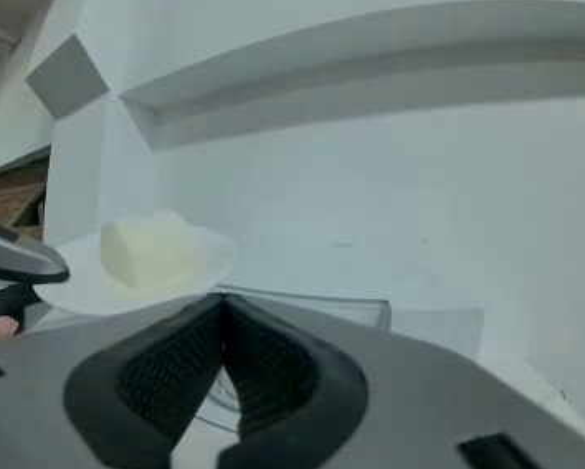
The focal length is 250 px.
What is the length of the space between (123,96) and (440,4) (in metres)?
0.836

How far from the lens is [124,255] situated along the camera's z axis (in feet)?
0.481

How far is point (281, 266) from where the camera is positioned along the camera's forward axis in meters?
0.607

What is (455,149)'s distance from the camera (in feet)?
1.609

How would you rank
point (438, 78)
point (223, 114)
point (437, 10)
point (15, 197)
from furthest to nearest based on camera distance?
point (15, 197)
point (223, 114)
point (438, 78)
point (437, 10)

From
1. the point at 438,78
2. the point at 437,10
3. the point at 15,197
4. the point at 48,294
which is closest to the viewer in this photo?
the point at 48,294

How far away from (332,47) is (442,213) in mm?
427

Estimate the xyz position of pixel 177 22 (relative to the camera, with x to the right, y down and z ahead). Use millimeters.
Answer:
(-286, -557, 456)

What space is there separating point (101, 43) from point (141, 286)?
2.580ft

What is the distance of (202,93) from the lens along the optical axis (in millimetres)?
608

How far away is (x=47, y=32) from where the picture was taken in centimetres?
42.0

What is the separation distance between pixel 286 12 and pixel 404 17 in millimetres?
239

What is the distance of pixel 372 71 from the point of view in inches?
20.14

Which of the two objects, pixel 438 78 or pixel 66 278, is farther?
pixel 438 78

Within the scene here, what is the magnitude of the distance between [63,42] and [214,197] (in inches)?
26.15

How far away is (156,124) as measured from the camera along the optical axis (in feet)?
2.249

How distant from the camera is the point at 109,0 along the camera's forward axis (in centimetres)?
42.0

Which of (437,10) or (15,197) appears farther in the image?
(15,197)

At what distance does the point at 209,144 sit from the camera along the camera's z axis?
2.092ft

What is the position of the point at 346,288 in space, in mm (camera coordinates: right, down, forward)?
(118, 118, 572)

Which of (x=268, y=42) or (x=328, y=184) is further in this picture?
(x=328, y=184)

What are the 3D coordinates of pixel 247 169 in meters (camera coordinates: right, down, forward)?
(-0.113, -0.164, 0.613)

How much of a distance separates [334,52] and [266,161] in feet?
1.012
